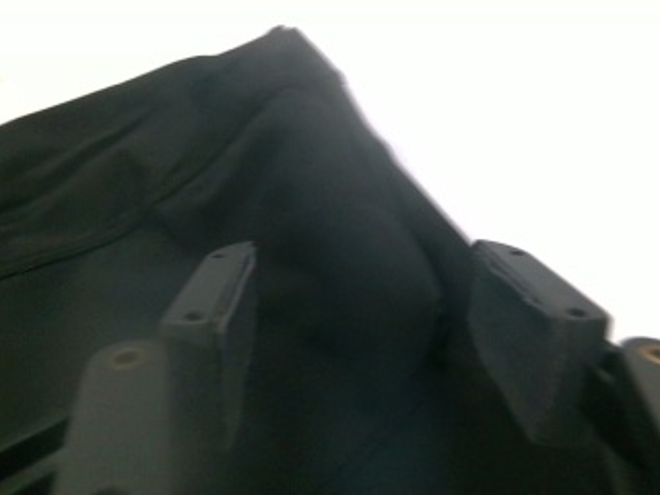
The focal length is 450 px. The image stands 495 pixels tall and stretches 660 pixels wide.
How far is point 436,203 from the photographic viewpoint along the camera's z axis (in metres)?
0.163

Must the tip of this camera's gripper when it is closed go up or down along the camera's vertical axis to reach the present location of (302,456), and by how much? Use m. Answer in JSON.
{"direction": "down", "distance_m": 0.044}

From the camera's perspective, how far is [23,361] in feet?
0.449

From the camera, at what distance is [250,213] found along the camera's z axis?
0.167 m

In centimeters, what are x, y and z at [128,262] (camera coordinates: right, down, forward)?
(-7.3, 0.6, 16.1)

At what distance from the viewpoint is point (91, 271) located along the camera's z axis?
16.0cm

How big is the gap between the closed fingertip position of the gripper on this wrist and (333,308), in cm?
2.6

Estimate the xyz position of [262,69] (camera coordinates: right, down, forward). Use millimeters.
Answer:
(-30, -80, 200)

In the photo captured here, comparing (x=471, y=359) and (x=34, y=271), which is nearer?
(x=471, y=359)

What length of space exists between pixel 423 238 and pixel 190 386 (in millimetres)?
102

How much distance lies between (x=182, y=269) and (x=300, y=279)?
45 mm

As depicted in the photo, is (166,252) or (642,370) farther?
(166,252)

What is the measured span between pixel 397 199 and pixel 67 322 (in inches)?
4.74

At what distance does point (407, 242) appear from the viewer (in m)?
0.149

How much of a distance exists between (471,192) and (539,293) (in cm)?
10.3

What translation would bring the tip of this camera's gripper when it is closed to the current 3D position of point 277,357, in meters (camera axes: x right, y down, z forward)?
(-0.022, 0.025, 0.017)

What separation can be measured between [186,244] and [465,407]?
10.9cm

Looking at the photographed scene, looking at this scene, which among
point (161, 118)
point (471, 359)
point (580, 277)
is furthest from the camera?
point (161, 118)

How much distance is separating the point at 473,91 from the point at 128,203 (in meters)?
0.152

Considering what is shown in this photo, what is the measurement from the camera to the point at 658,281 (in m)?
0.147

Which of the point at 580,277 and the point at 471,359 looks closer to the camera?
the point at 471,359

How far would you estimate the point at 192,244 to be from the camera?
0.164 m

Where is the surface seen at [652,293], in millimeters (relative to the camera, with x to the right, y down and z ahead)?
(104, 15, 146)

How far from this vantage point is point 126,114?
0.198m

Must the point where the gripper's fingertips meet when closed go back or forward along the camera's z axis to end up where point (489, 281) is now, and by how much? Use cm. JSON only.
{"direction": "back", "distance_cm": 2.7}

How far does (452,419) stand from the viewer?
10.8cm

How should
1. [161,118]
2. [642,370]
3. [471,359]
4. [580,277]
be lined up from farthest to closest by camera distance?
1. [161,118]
2. [580,277]
3. [471,359]
4. [642,370]
